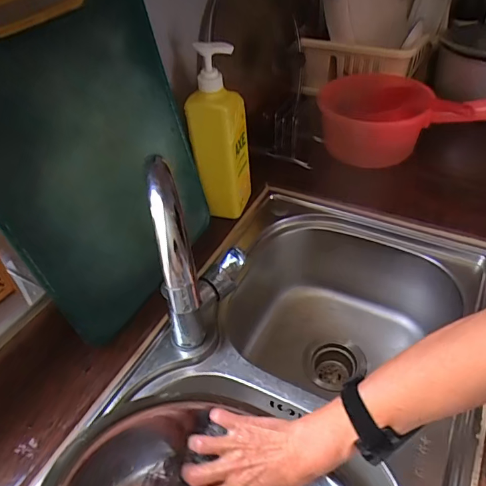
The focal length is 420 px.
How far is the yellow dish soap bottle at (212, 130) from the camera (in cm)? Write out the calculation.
Opposite edges: (201, 41), (235, 219)
Physical size ≈ 28.9 cm
Size in pixels = √((235 - 201)² + (219 - 41)²) = 181 px
Distance = focal length · physical size / size in pixels = 420 · 28.9 / 181 = 67.1 cm
